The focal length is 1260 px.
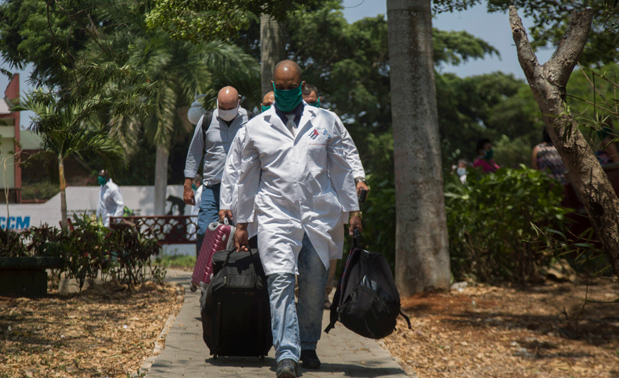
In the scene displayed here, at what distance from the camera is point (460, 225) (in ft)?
51.7

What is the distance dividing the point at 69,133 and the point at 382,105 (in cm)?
4903

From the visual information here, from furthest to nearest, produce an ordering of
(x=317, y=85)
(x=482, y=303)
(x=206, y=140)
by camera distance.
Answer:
(x=317, y=85) > (x=482, y=303) > (x=206, y=140)

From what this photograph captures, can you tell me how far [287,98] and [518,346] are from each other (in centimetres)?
397

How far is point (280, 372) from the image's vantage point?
7071mm

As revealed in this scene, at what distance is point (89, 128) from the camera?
21.0 metres

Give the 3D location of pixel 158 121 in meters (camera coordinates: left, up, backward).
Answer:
(5.45, 2.45, -45.47)

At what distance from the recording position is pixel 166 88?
44508mm

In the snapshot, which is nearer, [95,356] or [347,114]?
[95,356]

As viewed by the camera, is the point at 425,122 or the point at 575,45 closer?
the point at 575,45

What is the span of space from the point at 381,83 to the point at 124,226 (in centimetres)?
4984

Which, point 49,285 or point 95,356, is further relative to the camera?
point 49,285

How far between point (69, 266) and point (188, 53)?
34.4 m

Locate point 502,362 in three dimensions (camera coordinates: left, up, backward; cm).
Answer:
(-152, -136, -989)

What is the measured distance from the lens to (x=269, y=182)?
7.68 metres

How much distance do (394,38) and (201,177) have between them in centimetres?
1309

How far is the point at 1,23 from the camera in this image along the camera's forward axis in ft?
43.4

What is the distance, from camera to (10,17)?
1348 centimetres

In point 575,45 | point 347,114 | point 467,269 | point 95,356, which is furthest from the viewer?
point 347,114

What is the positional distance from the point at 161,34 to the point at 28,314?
31017mm

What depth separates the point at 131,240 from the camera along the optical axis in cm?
1507

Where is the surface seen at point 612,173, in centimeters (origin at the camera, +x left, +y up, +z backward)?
(-313, 16, -1302)

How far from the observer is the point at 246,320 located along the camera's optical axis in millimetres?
7770
